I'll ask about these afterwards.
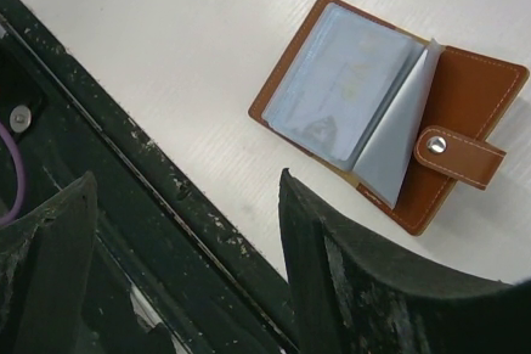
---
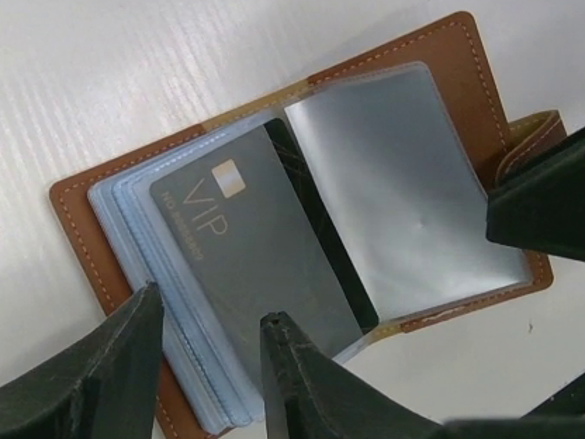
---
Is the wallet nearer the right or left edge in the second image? right
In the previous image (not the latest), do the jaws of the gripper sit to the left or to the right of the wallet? left
